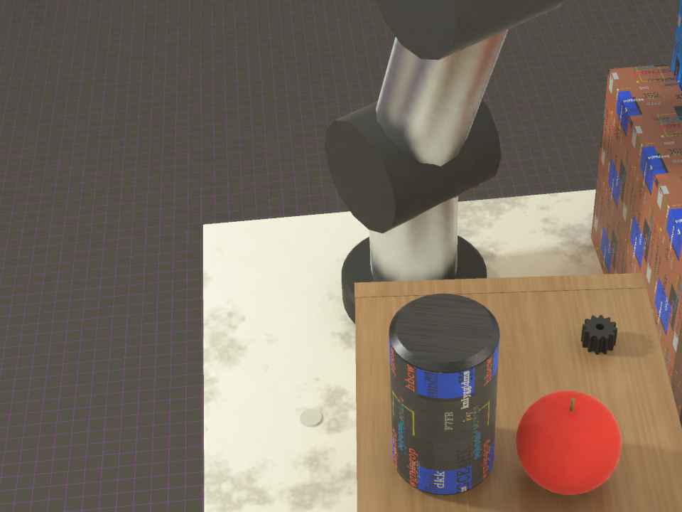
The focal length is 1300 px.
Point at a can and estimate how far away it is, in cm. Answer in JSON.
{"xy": [443, 392], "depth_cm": 76.6}
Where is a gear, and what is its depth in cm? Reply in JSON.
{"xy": [599, 334], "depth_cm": 91.3}
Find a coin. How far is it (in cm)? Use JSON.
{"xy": [310, 417], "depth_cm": 113.4}
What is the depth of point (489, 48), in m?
0.966
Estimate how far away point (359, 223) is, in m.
1.329
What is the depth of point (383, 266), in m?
1.180
